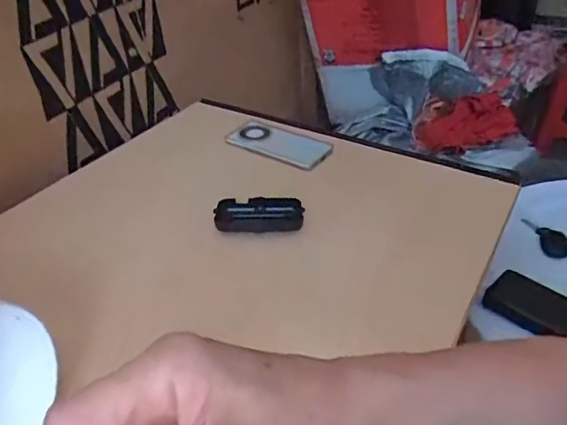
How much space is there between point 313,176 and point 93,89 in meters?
0.403

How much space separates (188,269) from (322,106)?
2.471ft

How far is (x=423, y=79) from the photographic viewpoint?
1.299 meters

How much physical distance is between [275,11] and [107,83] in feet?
1.838

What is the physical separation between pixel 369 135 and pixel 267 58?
36.7 cm

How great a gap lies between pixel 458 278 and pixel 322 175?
0.257 meters

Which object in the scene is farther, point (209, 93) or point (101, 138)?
point (209, 93)

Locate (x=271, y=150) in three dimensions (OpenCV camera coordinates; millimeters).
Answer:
(-19, -99, 819)

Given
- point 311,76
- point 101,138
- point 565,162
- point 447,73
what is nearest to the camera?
point 101,138

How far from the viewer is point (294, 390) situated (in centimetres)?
21.2

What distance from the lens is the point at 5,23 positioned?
2.240ft

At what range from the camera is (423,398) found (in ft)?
0.842

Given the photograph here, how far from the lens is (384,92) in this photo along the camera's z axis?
1.371m

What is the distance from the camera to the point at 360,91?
55.58 inches

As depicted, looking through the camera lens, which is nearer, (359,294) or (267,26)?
(359,294)

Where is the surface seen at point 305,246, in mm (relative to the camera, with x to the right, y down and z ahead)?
(35, 54, 814)

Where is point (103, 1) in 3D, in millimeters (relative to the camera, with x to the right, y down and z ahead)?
(-292, -344, 836)

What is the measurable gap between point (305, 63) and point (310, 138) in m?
0.632

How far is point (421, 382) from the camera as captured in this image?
25.9 cm

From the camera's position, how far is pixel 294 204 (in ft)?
2.189

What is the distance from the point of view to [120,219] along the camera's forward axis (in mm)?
950

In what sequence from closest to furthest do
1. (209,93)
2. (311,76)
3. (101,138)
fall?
(101,138), (311,76), (209,93)

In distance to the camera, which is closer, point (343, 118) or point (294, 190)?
point (294, 190)
